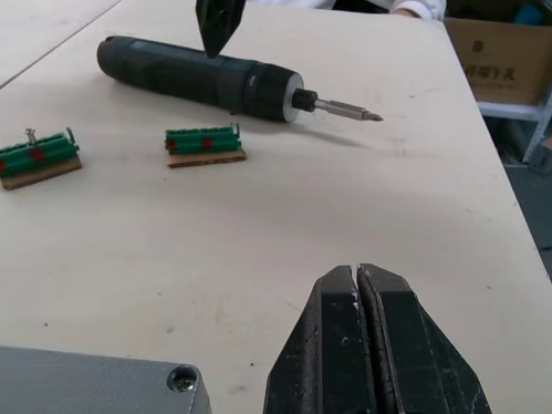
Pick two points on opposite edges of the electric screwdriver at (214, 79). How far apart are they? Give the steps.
Real span: about 22.2 cm
Edges: (98, 53), (379, 116)
Apparent span = sqrt((379 - 98)^2 + (116 - 53)^2) = 288 px
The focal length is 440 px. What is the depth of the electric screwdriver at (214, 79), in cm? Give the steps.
Distance = focal length * real span / apparent span = 440 * 22.2 / 288 = 33.9 cm
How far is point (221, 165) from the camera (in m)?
0.28
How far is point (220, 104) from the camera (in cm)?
32.8
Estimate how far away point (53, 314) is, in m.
0.19
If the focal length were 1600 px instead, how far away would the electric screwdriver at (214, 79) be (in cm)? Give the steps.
Distance = focal length * real span / apparent span = 1600 * 22.2 / 288 = 123.3 cm
